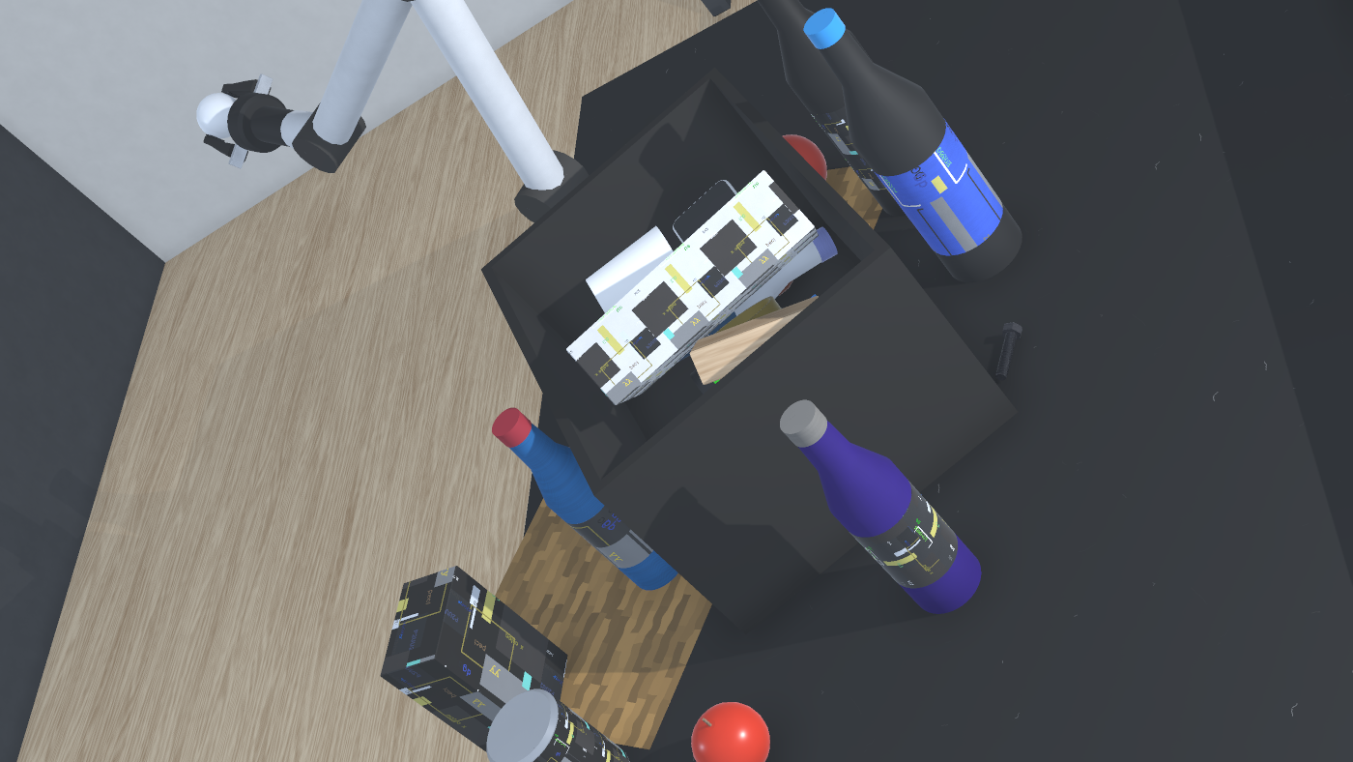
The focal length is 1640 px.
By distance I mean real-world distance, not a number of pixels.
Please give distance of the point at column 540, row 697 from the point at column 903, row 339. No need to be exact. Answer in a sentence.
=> I'd say 0.4 meters.
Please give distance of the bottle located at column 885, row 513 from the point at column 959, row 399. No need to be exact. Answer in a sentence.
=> I'd say 0.2 meters.
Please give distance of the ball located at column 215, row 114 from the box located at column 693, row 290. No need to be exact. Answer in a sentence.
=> I'd say 1.0 meters.
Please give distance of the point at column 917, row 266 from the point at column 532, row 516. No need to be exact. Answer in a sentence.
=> I'd say 0.5 meters.
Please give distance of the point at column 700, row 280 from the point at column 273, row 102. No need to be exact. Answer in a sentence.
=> I'd say 0.9 meters.
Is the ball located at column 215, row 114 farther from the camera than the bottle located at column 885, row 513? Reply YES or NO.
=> YES
